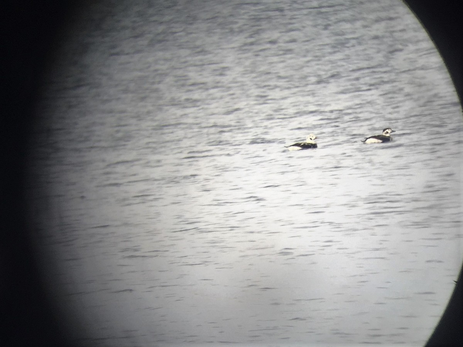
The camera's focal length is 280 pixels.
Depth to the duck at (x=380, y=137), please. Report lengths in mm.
3456 millimetres
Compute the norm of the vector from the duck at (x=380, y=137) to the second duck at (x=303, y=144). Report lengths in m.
0.931 metres
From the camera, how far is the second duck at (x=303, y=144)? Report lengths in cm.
351.8 centimetres
